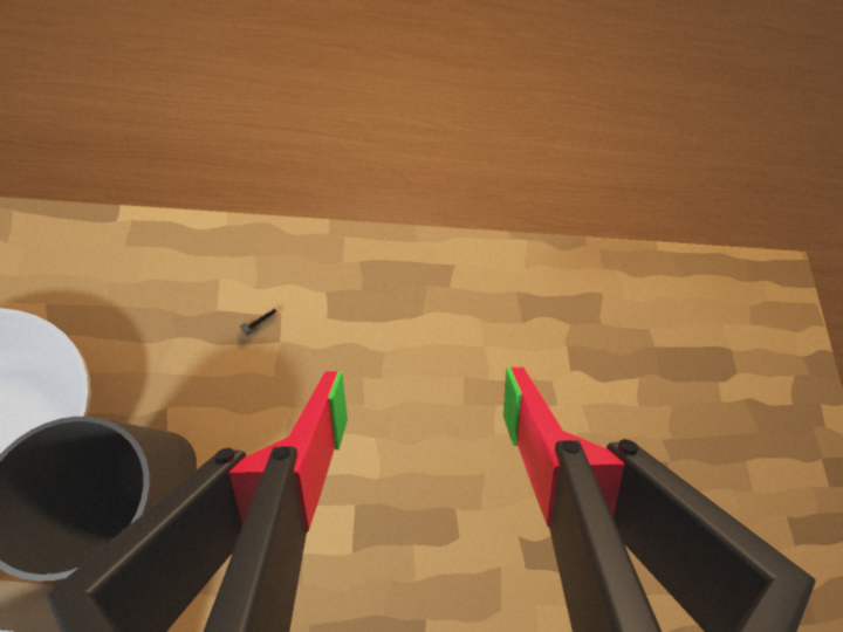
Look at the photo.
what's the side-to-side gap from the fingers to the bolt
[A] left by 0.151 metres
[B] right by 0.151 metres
[A] left by 0.151 metres
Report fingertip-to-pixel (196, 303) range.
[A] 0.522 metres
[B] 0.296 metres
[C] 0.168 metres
[B] 0.296 metres
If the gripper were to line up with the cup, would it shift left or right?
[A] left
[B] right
[A] left
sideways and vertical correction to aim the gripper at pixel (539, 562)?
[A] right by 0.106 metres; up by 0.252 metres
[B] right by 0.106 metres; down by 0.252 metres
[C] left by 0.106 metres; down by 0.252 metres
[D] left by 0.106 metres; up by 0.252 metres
[B] right by 0.106 metres; down by 0.252 metres
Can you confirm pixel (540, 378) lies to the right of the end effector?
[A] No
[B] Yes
[B] Yes
